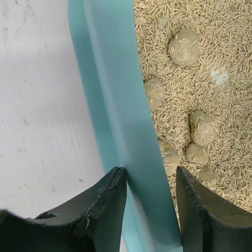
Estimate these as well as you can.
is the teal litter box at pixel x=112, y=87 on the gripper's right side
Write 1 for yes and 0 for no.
0
